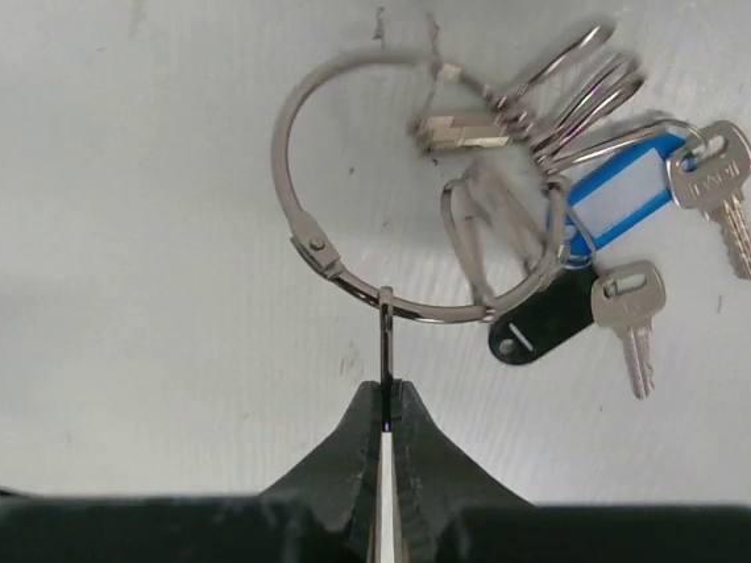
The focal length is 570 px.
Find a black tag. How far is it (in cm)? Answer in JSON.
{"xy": [552, 315], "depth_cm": 19.9}
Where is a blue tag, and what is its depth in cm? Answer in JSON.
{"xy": [622, 191], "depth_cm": 18.0}
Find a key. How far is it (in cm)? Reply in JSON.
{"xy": [630, 293], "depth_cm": 19.4}
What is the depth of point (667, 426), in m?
0.214
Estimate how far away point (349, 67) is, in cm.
17.6
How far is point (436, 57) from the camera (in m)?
0.171
